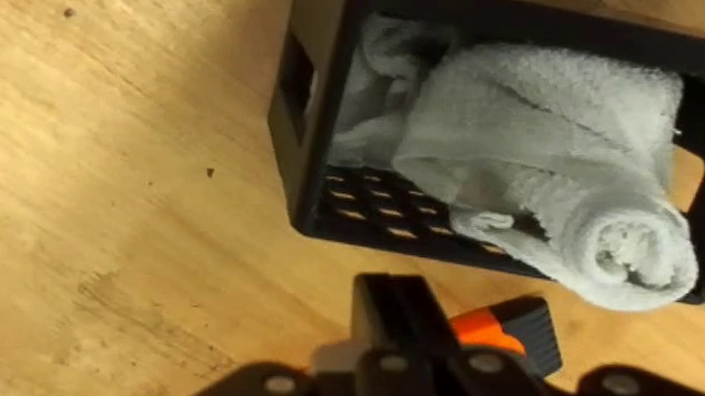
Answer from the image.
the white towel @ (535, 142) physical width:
7.7 cm
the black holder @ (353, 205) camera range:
26.7 cm
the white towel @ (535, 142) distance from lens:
23.7 cm
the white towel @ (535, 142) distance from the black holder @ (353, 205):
6.0 cm
